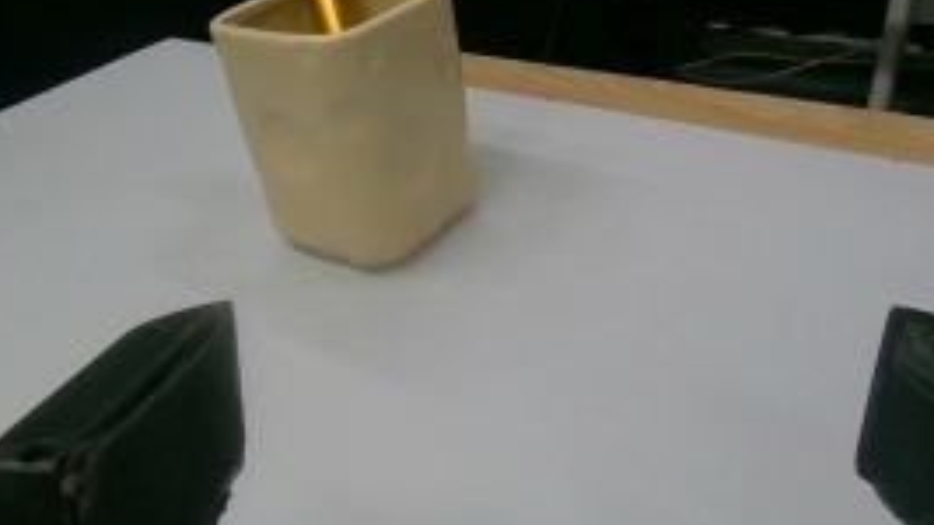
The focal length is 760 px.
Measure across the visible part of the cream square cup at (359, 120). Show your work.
Actual size ≈ 9.8 cm
Edges: (245, 142), (462, 102)
Size in the image = √((462 − 245)² + (142 − 102)²) = 221 px
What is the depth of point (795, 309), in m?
0.299
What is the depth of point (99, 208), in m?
0.439
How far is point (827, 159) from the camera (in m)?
0.385
